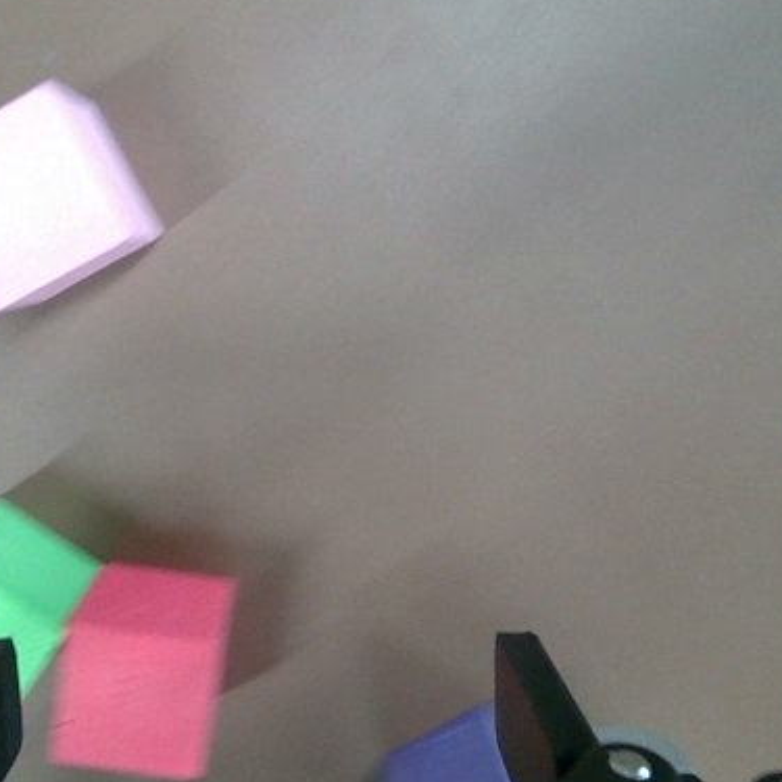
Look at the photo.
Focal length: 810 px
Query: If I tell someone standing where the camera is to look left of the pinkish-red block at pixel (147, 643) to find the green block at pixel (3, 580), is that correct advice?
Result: yes
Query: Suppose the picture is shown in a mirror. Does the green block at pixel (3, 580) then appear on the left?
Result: no
